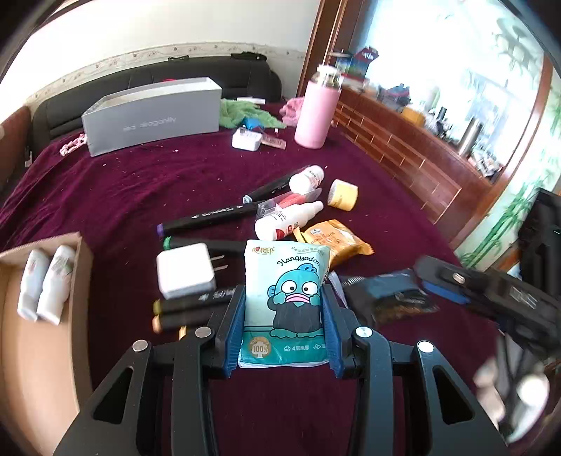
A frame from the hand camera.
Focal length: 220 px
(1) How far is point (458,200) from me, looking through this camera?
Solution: about 0.646 m
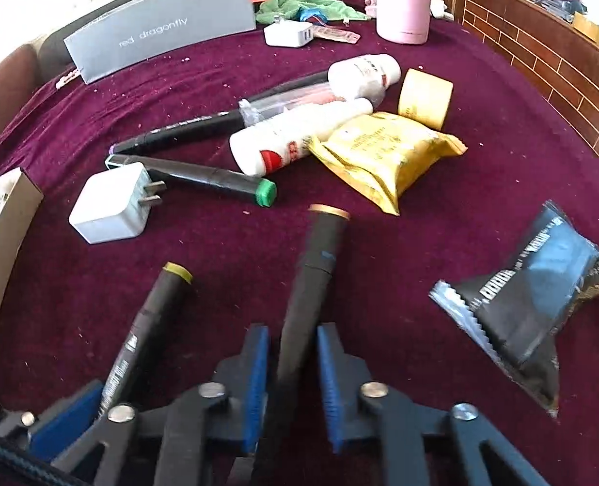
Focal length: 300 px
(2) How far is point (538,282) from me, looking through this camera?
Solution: about 0.089 m
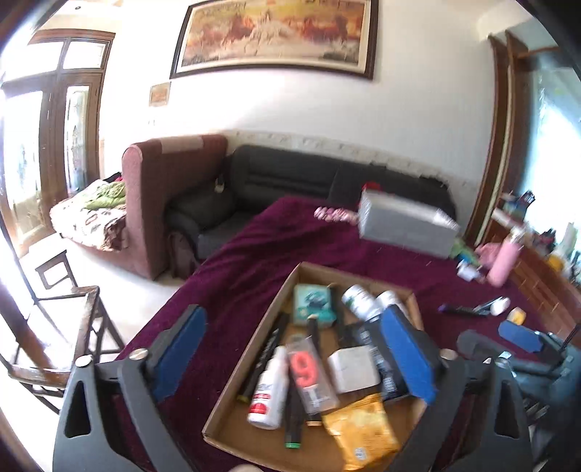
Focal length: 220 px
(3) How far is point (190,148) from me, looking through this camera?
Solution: about 1.227 m
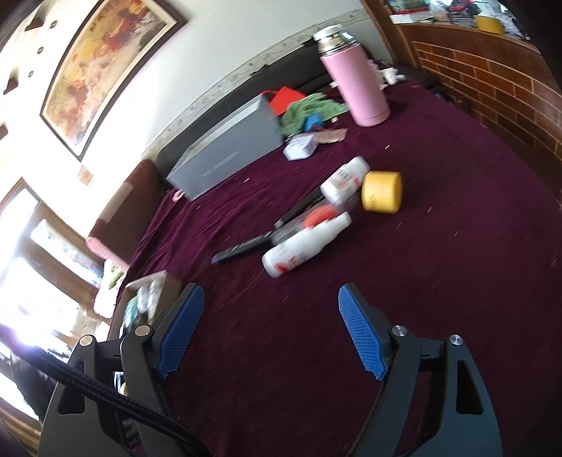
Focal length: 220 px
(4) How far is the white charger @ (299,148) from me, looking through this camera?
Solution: about 0.333 m
